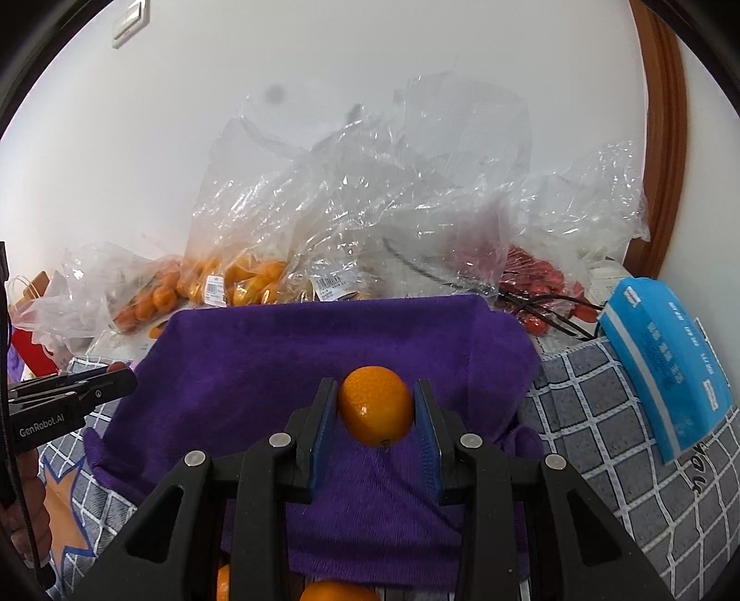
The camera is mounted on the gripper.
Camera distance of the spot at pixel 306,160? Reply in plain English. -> The camera is 27.6 cm from the spot at pixel 306,160.
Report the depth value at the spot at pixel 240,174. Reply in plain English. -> 26.1 cm, roughly.
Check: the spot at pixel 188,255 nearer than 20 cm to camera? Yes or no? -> No
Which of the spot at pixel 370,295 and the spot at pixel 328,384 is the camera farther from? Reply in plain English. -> The spot at pixel 370,295 lies farther out.
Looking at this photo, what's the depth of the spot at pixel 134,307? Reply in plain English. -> Roughly 31.5 cm.
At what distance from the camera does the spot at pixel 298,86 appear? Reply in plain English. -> Roughly 24.8 cm.
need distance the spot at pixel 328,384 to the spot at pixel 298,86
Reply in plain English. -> I'd say 33.6 cm.
